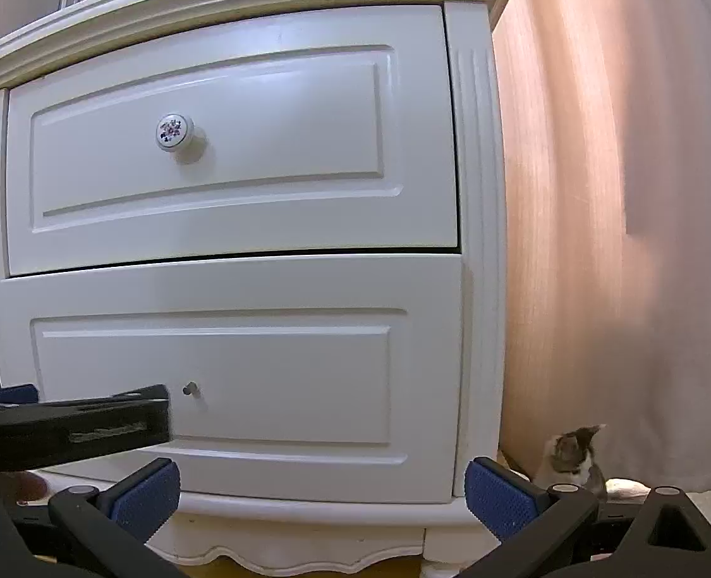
Which object lies further away from the lens, point (x=70, y=333) or point (x=89, y=439)? Return JSON. Answer: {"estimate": "point (x=70, y=333)"}
I'd like the distance from the camera to point (x=75, y=14). Use cm. Return JSON. Answer: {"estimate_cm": 29.4}
Find the distance between point (x=44, y=205) and the camera. Use cm. Return JSON. Answer: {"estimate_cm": 34.6}
is point (x=461, y=451) further away than 50 centimetres from cam
Return JSON. Answer: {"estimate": false}
What distance separates point (x=349, y=483) from the camera? Use cm. Return JSON. Answer: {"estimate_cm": 33.8}
